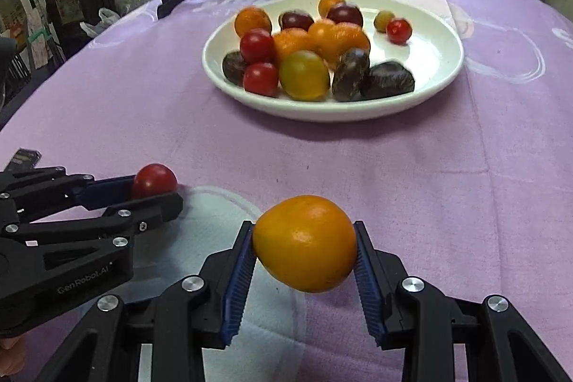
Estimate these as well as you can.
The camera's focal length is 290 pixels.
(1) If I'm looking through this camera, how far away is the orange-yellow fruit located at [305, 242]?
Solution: 95 mm
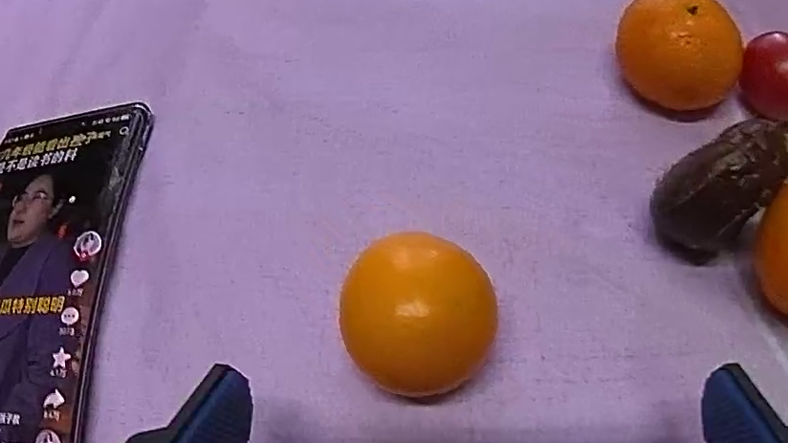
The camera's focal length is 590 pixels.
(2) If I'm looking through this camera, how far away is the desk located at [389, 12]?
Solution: 215 mm
